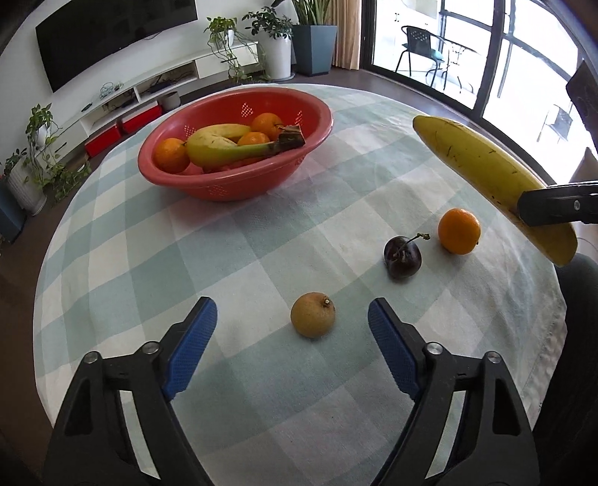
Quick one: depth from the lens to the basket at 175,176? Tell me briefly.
15.6cm or so.
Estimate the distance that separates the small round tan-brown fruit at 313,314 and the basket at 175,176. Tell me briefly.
Best guess: 13.9cm.
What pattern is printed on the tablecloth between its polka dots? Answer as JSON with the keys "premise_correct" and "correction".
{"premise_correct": false, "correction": "The tablecloth has no polka dots; it has a checked pattern."}
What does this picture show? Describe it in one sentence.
A gripper reaches over a table with a checked cloth, where a red basket of fruit and a few loose fruits sit, while another gripper holds a yellow banana-like fruit at the right, in a room with a television and potted plants.
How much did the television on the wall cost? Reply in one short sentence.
The photo can't tell us the television's price.
